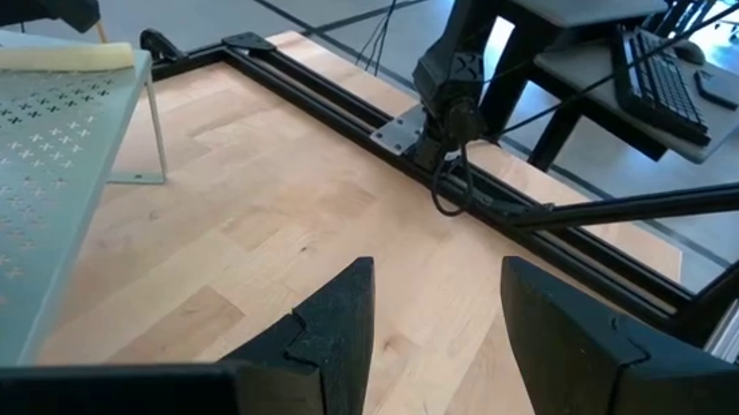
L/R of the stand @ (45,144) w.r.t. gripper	left
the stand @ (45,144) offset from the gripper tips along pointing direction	16.6 centimetres
